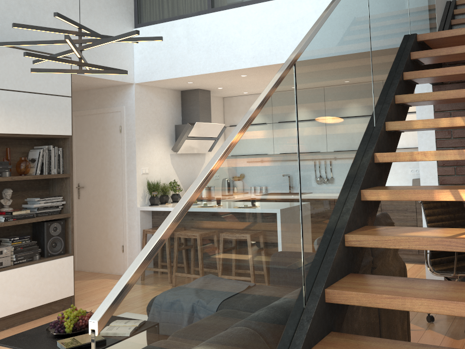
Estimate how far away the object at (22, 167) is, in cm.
491.1
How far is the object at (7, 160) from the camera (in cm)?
485.8
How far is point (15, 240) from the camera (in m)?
4.84
